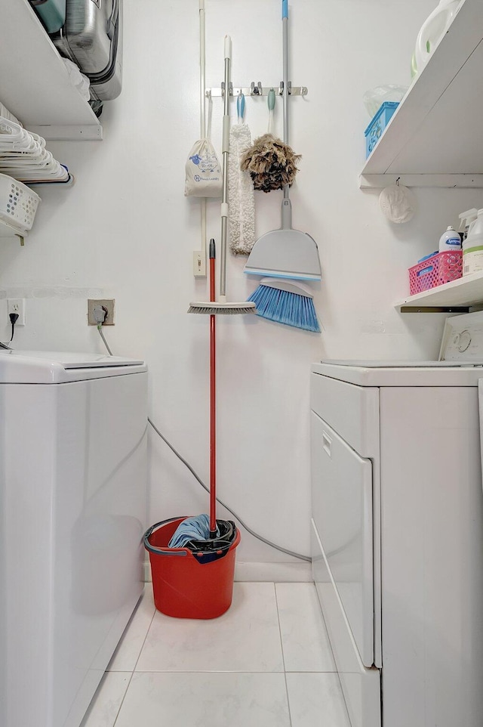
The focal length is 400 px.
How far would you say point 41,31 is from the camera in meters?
1.03

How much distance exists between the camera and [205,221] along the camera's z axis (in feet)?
4.71

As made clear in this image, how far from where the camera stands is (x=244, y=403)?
57.4 inches

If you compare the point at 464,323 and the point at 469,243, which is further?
the point at 464,323

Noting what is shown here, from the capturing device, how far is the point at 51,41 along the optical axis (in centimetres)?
109

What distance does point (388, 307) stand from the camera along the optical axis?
1.45 meters

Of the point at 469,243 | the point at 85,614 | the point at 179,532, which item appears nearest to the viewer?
the point at 85,614

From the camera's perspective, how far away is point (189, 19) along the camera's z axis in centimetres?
145

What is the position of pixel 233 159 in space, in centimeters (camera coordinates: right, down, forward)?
(-3, -72, 140)

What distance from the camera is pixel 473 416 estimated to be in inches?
29.5

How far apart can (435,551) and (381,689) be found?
0.27 meters

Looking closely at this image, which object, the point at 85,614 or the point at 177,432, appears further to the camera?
the point at 177,432

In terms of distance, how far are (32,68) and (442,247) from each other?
4.32 ft

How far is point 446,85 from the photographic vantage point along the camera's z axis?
3.17 ft

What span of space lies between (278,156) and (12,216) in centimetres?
89

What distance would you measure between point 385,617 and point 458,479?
288mm

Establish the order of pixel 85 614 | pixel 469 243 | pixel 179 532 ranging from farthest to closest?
pixel 179 532
pixel 469 243
pixel 85 614

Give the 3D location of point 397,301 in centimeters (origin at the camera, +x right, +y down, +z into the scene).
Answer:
(56, -22, 142)

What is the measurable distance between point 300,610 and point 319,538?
25 cm

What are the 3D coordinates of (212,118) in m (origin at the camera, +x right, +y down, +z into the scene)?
(-0.11, -0.90, 1.45)

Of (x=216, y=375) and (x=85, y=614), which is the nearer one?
(x=85, y=614)

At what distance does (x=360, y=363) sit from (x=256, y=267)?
570 millimetres

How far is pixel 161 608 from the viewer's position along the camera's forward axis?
4.13 ft
